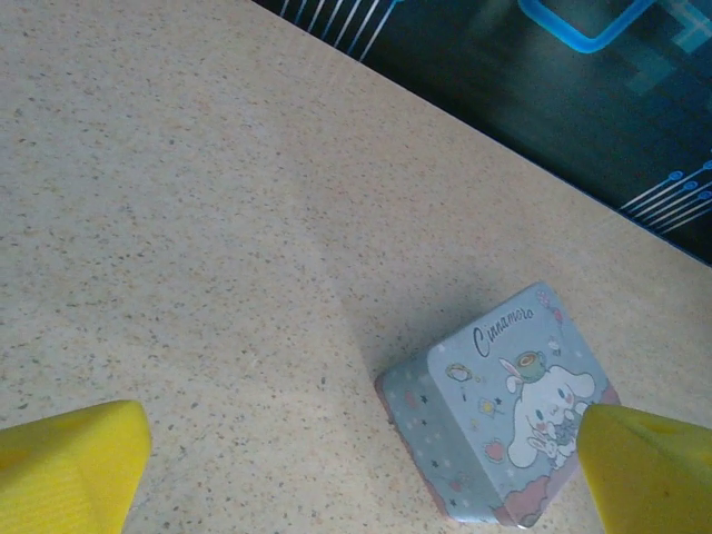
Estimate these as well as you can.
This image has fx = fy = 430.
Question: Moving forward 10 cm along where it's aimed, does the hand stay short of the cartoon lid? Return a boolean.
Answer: true

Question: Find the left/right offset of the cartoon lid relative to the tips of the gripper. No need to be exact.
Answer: right 12 cm

